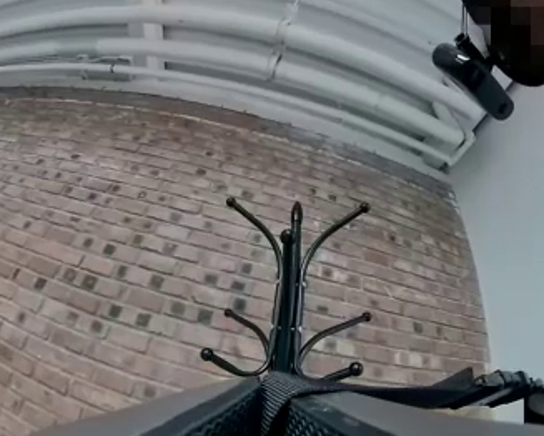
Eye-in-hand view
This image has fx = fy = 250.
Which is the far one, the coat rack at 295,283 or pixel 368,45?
pixel 368,45
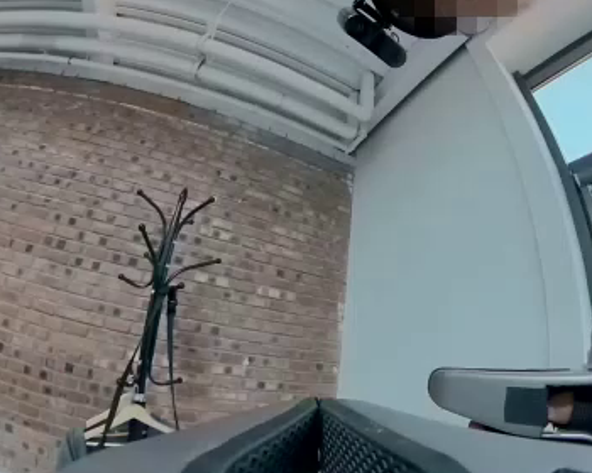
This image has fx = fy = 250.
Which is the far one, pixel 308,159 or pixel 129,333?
pixel 308,159
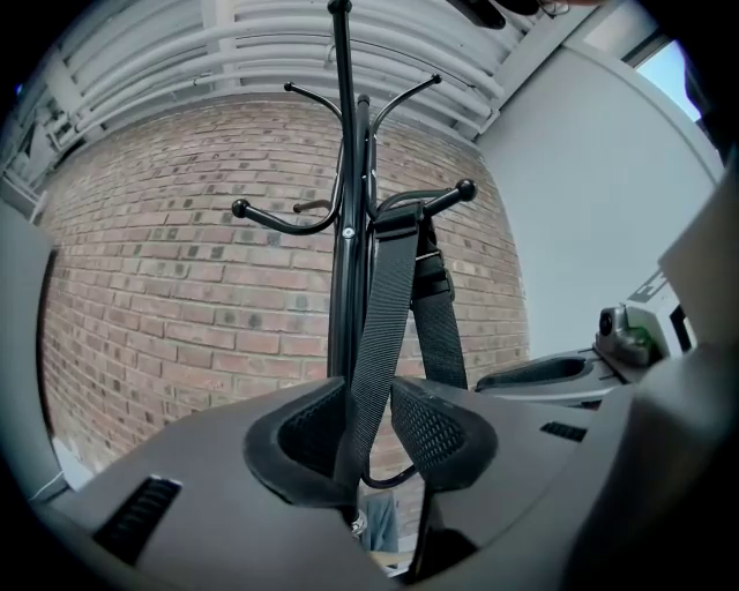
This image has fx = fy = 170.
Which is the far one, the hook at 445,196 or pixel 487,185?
pixel 487,185
